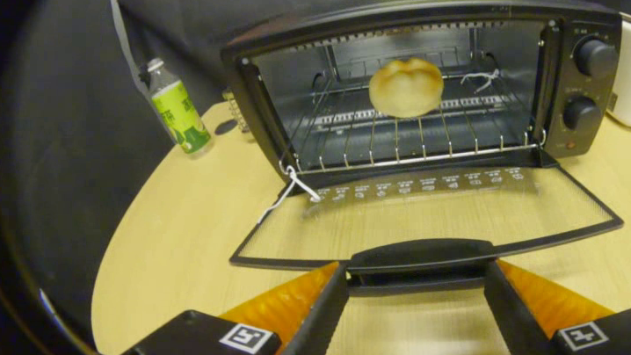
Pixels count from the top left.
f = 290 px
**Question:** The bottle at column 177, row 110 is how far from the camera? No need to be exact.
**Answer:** Depth: 43 centimetres.

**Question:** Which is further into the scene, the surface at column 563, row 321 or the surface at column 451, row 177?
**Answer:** The surface at column 451, row 177 is the farther one.

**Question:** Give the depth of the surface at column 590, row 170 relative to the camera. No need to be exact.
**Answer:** Approximately 20 centimetres.

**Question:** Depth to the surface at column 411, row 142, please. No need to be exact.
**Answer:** It's 27 centimetres away.

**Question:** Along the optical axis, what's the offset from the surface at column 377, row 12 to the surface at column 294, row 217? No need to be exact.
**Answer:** 14 centimetres, approximately.

